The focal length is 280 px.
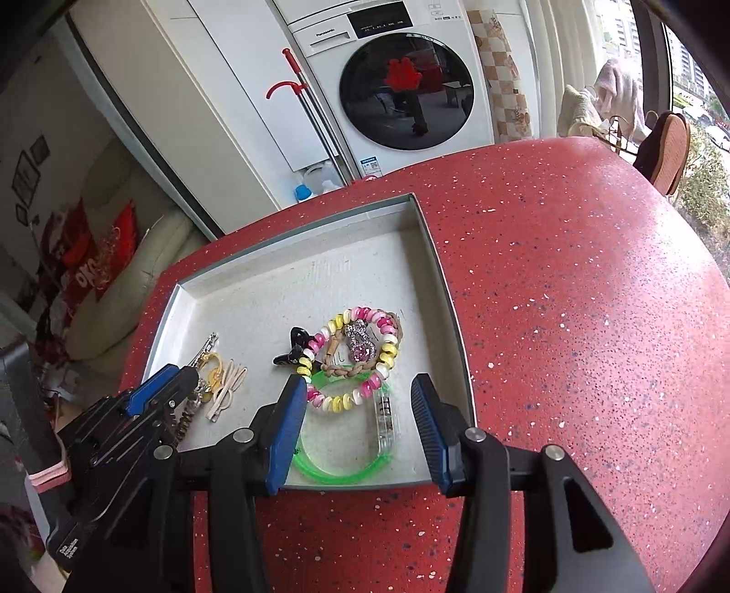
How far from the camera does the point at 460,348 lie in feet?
0.45

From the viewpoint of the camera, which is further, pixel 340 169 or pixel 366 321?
pixel 340 169

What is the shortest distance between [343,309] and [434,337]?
2.99 inches

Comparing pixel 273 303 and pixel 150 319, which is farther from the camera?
pixel 150 319

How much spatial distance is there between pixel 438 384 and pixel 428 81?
3.446 ft

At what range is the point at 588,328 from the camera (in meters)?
0.14

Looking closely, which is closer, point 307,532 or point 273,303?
point 307,532

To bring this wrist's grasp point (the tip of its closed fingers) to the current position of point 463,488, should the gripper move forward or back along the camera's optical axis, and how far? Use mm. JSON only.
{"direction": "back", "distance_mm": 66}

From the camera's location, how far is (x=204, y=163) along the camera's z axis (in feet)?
2.36

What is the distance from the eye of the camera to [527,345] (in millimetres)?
154

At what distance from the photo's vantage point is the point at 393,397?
16.5cm

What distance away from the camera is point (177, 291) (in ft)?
0.96

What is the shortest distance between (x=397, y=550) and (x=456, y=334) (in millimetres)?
129

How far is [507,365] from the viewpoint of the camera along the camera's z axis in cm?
15.3

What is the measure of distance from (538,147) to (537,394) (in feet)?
1.01

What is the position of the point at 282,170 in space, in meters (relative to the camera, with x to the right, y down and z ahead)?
(-0.298, -0.564, 0.994)

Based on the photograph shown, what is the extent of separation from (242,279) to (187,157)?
0.74 m

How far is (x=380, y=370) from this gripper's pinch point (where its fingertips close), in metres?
0.03

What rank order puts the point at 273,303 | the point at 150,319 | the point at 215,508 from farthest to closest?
the point at 150,319 > the point at 273,303 > the point at 215,508

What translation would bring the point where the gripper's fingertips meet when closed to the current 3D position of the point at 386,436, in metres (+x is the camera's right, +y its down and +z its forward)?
(0.015, 0.032, 0.013)

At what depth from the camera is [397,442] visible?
14.9 centimetres

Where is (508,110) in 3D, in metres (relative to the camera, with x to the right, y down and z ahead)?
(0.618, -0.821, 0.802)

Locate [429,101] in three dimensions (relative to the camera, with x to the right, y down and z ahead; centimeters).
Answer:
(26.3, -77.2, 79.3)

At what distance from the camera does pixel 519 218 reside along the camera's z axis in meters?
0.21

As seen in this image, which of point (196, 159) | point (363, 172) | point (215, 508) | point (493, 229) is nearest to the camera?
point (215, 508)

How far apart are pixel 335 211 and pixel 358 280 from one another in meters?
0.13

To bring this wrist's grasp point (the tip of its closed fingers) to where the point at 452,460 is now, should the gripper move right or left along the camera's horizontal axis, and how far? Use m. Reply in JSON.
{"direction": "right", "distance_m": 0.026}
